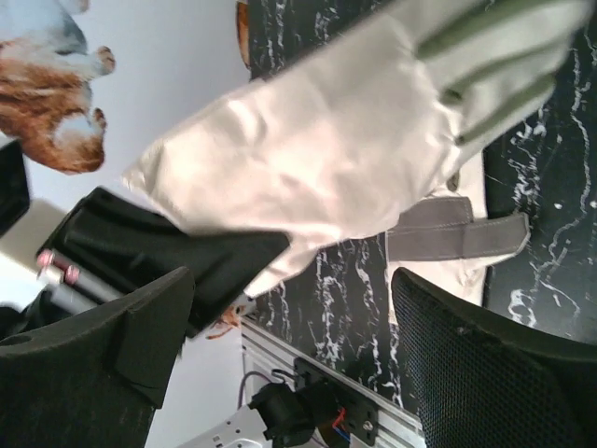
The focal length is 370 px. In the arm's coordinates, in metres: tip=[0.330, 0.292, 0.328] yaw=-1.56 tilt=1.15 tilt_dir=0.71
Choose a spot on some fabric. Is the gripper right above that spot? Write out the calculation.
Fabric: pixel (320, 151)
Spot straight below the gripper: (573, 233)
Gap right in the picture ~ -0.030 m
Gap up in the picture ~ 0.055 m
Picture right, in the arm's axes = (cos(yaw), sin(yaw)) = (cos(-1.56), sin(-1.56)) = (0.011, -1.000)
Picture up, in the arm's axes = (-sin(yaw), cos(yaw)) = (1.000, 0.011)
Move = gap right * picture right + gap up * picture up = -0.030 * (0.011, -1.000) + 0.055 * (1.000, 0.011) = (0.055, 0.031) m
Target = tip + move = (0.330, 0.292) + (0.055, 0.031) = (0.385, 0.323) m
Distance to move = sqrt(0.055**2 + 0.031**2) = 0.063 m
Lined up (within 0.02 m)? 0.063 >= 0.02, so no
